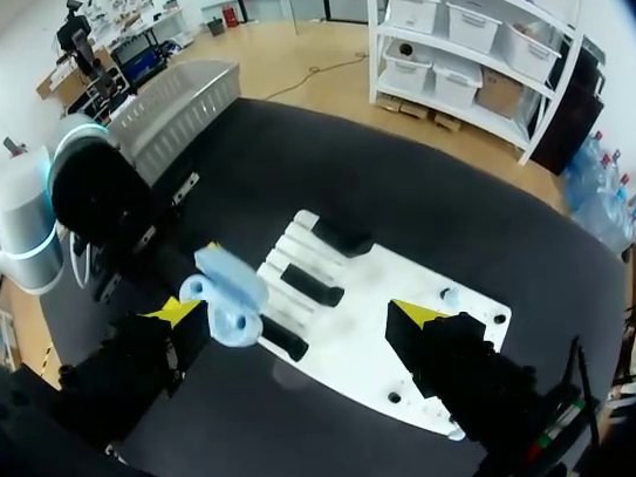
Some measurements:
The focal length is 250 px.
est. distance the point at x=273, y=346 to the board @ x=357, y=348	8.7 centimeters
camera range to the point at x=209, y=144	38.6 centimeters
closer to camera (the point at x=414, y=24 vs the board @ x=357, y=348)	the board @ x=357, y=348
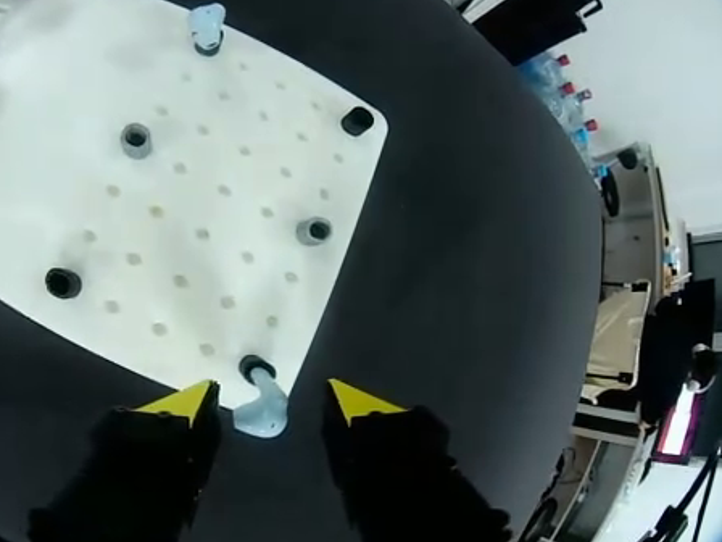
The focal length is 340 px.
est. distance the small pale-blue earbud @ x=263, y=410 to the point at x=210, y=73	13.8 centimeters
camera range to the small pale-blue earbud @ x=263, y=410	9.7 centimeters
closer to camera (the point at x=210, y=73 vs the point at x=572, y=220)	the point at x=210, y=73
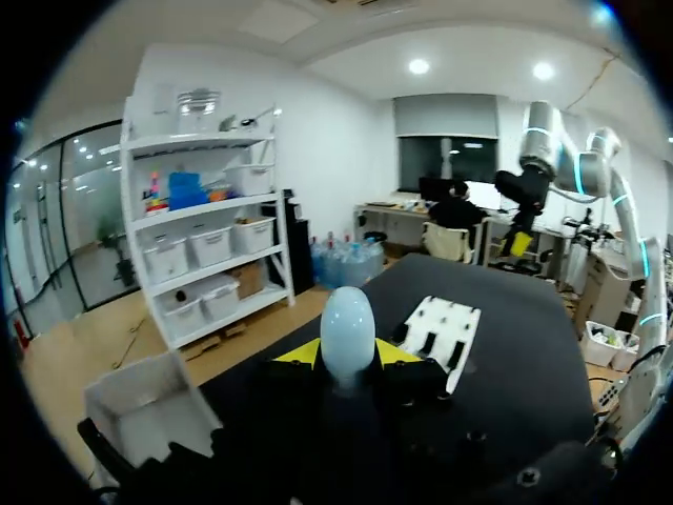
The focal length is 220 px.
est. distance the point at x=340, y=152 to the point at x=326, y=219	87.4 centimeters
camera range to the point at x=326, y=219	259.2 centimeters
closer to camera (the point at x=360, y=262 vs the point at x=378, y=335)	the point at x=378, y=335
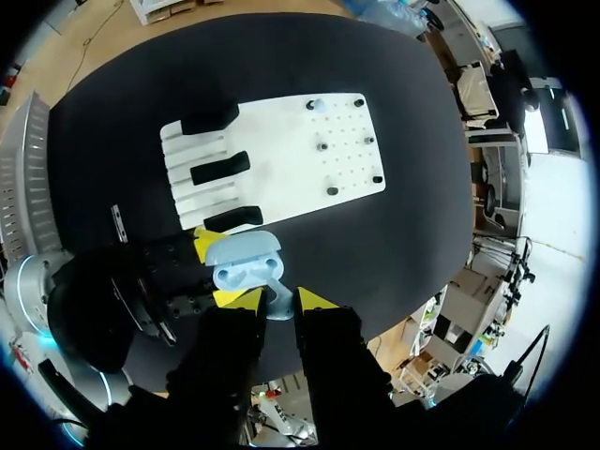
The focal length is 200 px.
est. distance the point at x=154, y=364 to the point at x=253, y=92	49.5 centimeters
camera range to the point at x=154, y=364	23.6 centimeters
closer to camera (the point at x=253, y=92 vs the point at x=415, y=284)	the point at x=253, y=92
